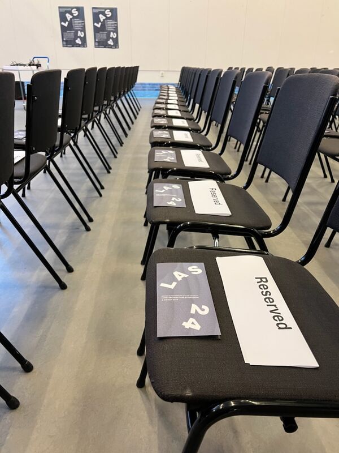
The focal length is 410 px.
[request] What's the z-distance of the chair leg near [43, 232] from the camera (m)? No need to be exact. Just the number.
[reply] 1.6
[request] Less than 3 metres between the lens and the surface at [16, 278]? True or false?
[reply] True
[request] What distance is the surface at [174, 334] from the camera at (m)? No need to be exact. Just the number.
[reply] 0.9
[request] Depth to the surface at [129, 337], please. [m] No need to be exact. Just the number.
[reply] 1.4
